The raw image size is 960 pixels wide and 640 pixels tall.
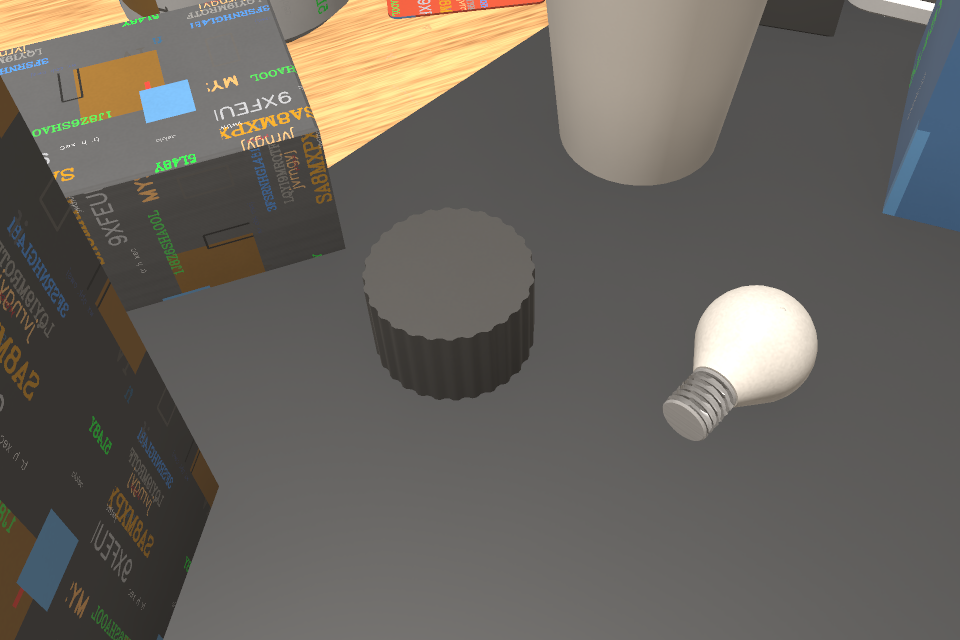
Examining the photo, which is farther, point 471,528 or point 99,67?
point 99,67

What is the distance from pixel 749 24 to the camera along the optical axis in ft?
0.784

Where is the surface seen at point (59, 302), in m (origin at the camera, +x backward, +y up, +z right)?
(-0.152, 0.003, -0.065)

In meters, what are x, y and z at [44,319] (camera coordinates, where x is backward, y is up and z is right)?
(-0.148, 0.000, -0.065)

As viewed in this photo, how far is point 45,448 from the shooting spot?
6.00 inches

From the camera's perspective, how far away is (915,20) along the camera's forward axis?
315 millimetres

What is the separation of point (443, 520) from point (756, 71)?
0.578ft

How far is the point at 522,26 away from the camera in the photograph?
1.077 ft

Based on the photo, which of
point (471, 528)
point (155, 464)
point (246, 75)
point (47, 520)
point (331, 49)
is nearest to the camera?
point (47, 520)

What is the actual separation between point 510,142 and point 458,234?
0.064 metres

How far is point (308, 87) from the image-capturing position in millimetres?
314

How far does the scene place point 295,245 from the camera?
0.260 m

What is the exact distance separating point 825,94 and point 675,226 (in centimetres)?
7.3

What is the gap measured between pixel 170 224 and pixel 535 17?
153 mm

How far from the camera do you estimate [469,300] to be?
224 mm

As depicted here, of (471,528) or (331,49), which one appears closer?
(471,528)

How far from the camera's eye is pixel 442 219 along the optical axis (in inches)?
9.43
